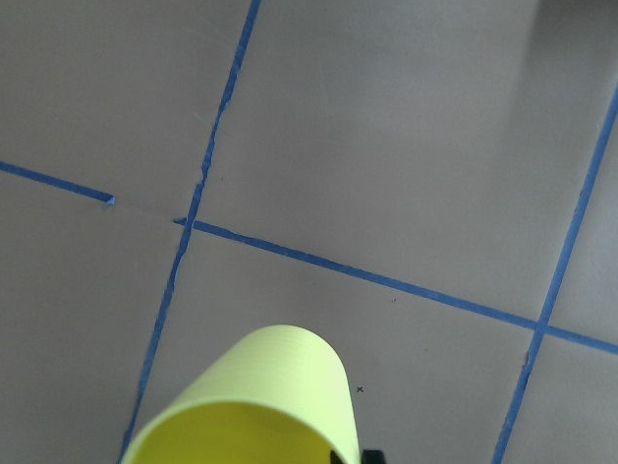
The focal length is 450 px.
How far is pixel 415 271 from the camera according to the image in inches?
19.50

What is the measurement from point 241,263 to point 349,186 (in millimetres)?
147

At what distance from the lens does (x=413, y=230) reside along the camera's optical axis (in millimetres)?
494

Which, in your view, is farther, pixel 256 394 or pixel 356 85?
pixel 356 85

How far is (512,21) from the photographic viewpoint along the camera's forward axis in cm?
48.0

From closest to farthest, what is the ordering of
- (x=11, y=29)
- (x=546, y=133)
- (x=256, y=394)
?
(x=256, y=394) < (x=546, y=133) < (x=11, y=29)

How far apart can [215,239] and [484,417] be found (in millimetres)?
355

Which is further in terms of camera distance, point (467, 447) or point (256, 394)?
point (467, 447)

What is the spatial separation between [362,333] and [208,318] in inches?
6.76

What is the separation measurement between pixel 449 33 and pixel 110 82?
37.6cm

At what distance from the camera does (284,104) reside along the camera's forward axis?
19.58 inches

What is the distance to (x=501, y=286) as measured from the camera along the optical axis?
490 mm

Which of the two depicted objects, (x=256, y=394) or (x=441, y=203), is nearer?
(x=256, y=394)

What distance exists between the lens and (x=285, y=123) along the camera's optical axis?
498 mm

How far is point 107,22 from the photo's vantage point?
19.94 inches

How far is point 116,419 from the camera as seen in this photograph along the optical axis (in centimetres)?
52.1

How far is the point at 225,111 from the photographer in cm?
50.2

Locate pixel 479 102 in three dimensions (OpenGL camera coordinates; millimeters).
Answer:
(183, 139, -485)

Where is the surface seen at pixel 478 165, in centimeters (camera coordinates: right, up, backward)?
(18.3, 7.1, -48.7)

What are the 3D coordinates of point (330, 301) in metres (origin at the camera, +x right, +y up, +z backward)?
(0.024, -0.077, -0.502)

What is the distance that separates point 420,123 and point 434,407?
1.020ft

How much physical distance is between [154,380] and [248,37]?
0.397 metres

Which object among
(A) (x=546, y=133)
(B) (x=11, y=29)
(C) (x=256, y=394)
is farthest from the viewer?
(B) (x=11, y=29)
